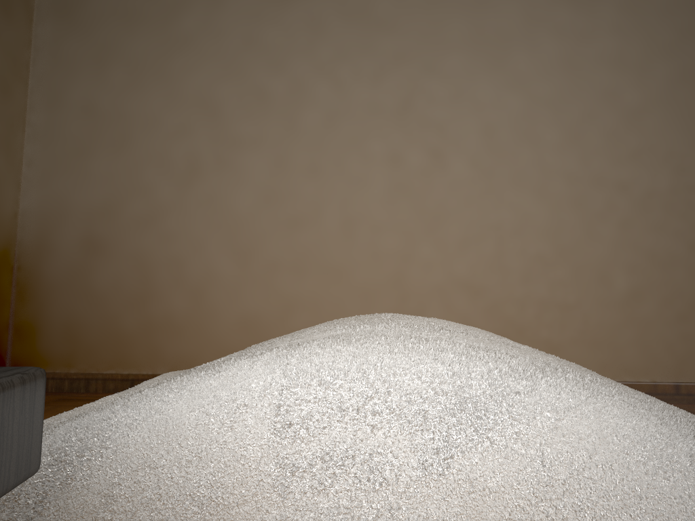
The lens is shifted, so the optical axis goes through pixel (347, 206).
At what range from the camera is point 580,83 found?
312cm

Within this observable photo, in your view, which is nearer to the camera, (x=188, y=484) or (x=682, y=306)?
(x=188, y=484)

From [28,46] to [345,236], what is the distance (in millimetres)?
2099

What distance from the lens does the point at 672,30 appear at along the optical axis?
3.12 m

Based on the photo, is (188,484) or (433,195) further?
(433,195)

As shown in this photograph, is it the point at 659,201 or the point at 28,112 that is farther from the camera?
the point at 28,112

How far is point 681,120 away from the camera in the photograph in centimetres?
305

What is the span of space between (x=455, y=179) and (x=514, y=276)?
0.57 metres

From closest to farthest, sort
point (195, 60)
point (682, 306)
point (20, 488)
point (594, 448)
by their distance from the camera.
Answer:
point (594, 448), point (20, 488), point (682, 306), point (195, 60)

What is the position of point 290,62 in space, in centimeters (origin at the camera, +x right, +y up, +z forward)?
(-31, 79, 327)

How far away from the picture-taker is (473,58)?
3.19 metres

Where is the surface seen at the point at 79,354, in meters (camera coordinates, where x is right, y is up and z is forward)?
(-1.41, -0.78, 3.16)

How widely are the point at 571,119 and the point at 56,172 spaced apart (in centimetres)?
278

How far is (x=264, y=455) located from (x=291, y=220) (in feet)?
9.24

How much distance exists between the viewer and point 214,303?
3134mm

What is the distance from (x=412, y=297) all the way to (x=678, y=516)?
274 centimetres

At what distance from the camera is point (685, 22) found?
3.12 metres

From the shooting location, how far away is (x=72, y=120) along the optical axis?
10.9 feet

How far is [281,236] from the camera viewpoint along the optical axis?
124 inches

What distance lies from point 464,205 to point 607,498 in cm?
280

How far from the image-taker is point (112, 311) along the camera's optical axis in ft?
10.4

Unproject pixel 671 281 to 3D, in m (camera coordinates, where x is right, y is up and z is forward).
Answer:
(1.60, -0.37, 2.95)

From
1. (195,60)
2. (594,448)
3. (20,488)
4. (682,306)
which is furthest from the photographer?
(195,60)
